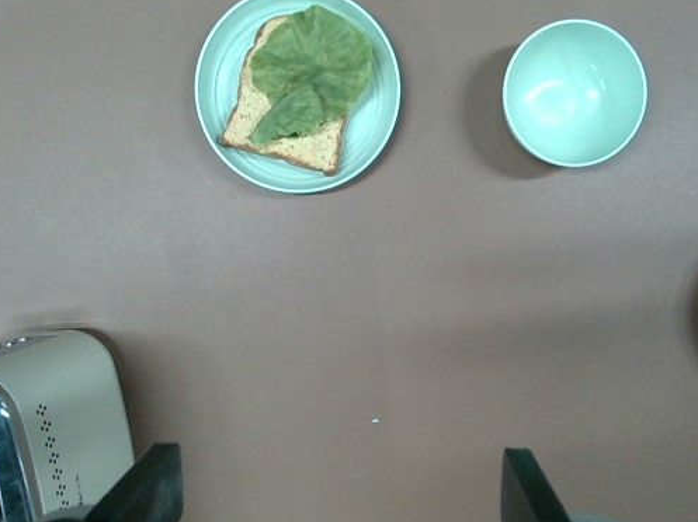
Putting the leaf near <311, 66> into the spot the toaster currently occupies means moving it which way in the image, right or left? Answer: Left.
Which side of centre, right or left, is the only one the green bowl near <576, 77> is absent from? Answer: Left.
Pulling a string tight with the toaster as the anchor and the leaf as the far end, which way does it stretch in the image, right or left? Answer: Right.
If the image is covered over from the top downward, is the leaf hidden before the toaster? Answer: Yes.
